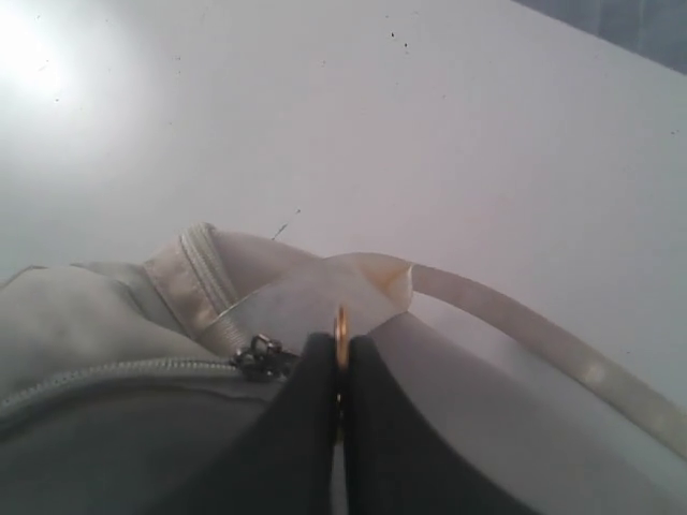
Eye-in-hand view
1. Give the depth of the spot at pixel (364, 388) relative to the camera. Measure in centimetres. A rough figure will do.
That's 9 centimetres.
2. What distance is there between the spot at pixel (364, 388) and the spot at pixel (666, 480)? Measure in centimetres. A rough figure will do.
They're about 23 centimetres apart.
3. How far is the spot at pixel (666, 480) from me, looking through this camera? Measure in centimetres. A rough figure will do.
It's about 25 centimetres away.
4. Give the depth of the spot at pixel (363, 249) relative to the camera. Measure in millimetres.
Maybe 343 millimetres.
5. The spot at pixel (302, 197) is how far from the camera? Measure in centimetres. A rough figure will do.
The depth is 38 centimetres.
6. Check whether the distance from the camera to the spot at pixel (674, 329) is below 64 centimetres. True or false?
true
